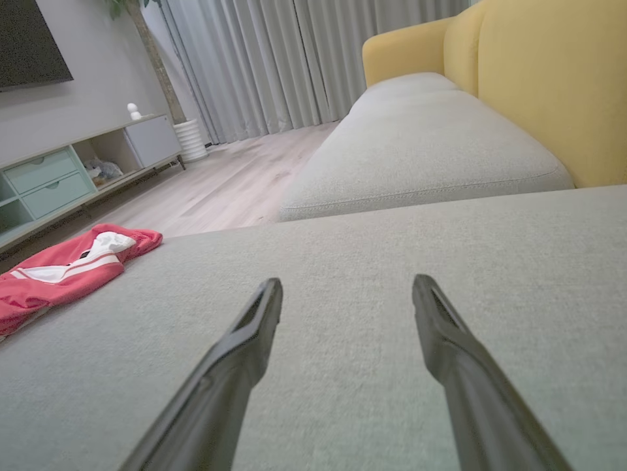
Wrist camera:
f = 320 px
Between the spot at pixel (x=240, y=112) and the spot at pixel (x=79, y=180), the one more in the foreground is the spot at pixel (x=79, y=180).
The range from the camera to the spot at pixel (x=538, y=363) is 0.17 m.
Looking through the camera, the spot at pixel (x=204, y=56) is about 3.75 m away.
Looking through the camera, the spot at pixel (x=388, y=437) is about 0.16 m away.
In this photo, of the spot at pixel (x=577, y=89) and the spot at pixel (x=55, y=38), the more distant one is the spot at pixel (x=55, y=38).
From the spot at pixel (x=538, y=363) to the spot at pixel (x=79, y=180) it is 2.65 m.
